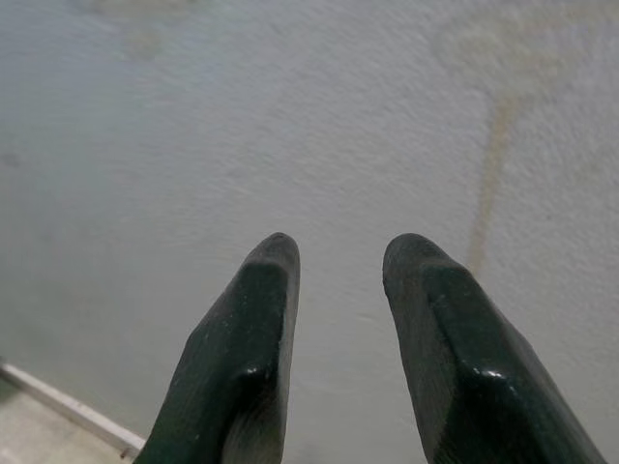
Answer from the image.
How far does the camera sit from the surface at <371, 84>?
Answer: roughly 200 mm
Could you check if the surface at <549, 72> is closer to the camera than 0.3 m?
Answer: yes
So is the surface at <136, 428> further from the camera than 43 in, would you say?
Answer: no
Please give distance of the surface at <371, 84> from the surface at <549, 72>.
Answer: roughly 79 mm
